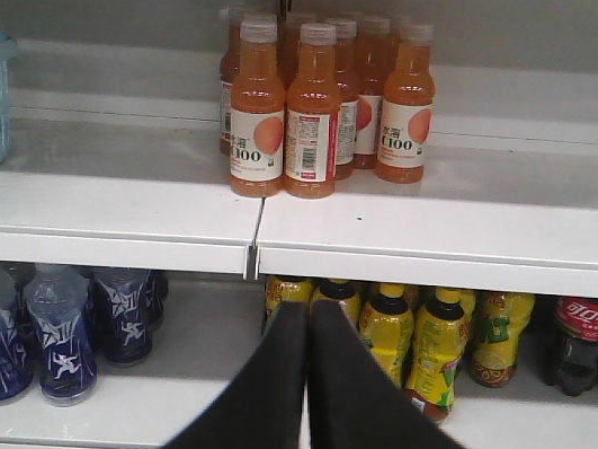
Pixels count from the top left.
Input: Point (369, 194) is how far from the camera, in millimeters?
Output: 685 millimeters
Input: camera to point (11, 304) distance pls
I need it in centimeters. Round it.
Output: 70 centimeters
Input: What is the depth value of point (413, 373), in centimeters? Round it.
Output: 73 centimeters
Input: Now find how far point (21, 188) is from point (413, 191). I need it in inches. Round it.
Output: 18 inches
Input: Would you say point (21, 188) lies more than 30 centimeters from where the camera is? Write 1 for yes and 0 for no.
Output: 1
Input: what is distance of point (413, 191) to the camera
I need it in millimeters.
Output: 702 millimeters
